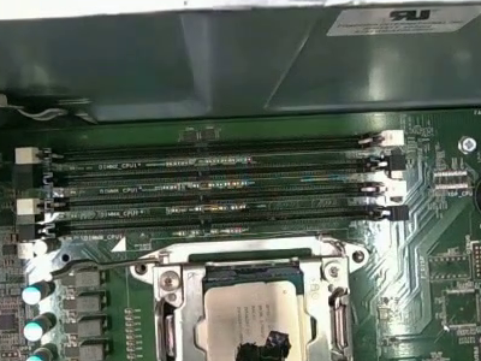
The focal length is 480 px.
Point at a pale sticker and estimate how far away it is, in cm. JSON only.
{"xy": [361, 21], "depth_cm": 9.9}
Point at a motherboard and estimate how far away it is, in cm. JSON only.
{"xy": [85, 268], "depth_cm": 20.4}
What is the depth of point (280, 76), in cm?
14.3
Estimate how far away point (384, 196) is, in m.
0.198
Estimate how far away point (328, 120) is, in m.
0.210
